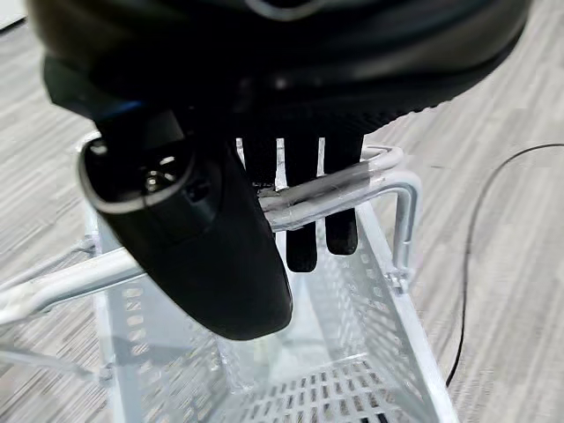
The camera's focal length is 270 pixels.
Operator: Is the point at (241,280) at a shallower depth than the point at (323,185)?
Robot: Yep
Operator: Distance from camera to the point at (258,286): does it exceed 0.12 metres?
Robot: Nope
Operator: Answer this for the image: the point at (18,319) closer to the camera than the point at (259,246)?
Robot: Nope
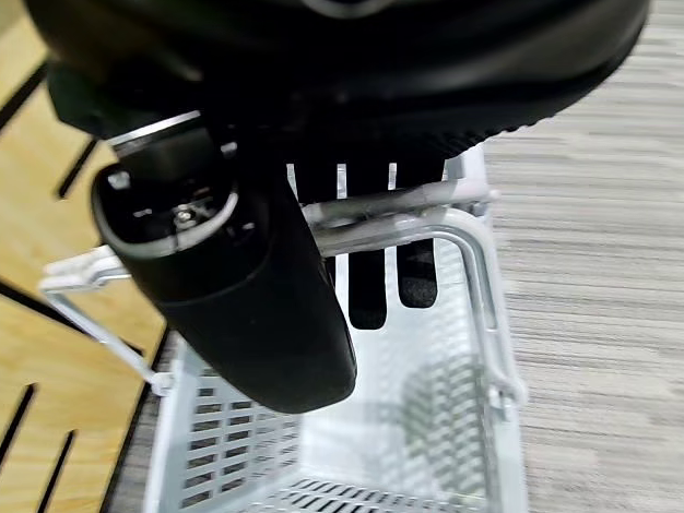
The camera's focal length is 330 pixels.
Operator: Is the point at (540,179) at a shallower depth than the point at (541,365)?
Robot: Nope
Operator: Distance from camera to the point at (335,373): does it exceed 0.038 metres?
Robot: Yep
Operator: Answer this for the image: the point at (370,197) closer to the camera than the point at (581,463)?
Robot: Yep
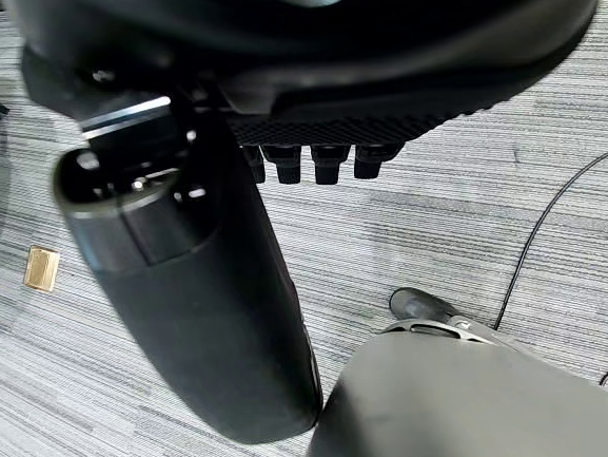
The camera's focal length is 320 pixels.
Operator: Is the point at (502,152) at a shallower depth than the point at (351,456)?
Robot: Nope
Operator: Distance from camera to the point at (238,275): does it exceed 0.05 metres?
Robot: Yep
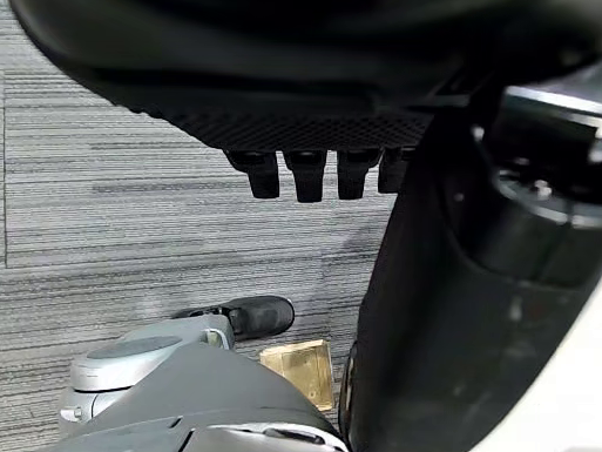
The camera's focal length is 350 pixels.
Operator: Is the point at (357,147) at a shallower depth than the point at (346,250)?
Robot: Yep
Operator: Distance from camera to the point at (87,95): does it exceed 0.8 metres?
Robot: Nope
